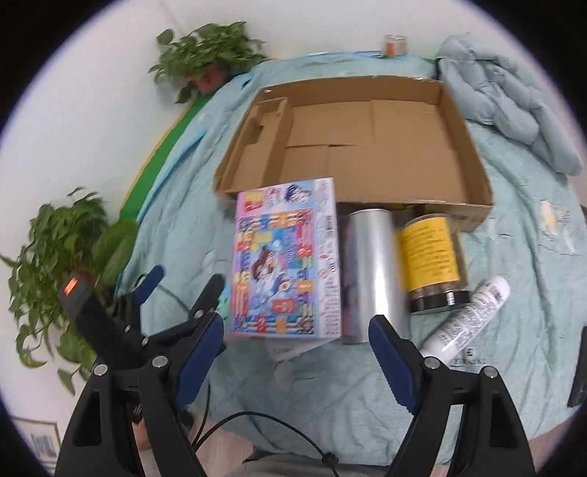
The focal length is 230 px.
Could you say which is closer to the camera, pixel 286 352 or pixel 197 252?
pixel 286 352

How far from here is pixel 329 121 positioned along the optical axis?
17.77 inches

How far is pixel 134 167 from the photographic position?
735mm

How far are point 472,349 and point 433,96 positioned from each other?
523 mm

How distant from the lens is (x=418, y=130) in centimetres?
37.0

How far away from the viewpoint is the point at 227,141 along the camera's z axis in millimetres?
534

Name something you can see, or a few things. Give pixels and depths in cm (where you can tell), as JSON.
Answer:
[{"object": "small jar", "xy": [394, 43]}, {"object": "open cardboard box", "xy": [367, 147], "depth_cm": 38.8}, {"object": "folded pale-blue jacket", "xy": [506, 94]}, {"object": "game box", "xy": [286, 257], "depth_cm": 24.0}]

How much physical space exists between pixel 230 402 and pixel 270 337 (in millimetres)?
173

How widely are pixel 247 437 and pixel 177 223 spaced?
451 millimetres

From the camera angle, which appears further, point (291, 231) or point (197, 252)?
point (197, 252)

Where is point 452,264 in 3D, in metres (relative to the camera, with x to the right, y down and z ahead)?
(0.167, 0.015, 0.200)

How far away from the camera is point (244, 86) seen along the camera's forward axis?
655 mm

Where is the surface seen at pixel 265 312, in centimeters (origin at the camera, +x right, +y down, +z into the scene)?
(-3.2, 6.4, 22.6)

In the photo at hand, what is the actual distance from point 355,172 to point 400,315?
10.32 inches

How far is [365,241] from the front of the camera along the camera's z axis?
24.0 cm

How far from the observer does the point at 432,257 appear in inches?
8.26

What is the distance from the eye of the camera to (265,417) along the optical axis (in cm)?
25.8

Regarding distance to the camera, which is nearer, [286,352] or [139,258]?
[286,352]
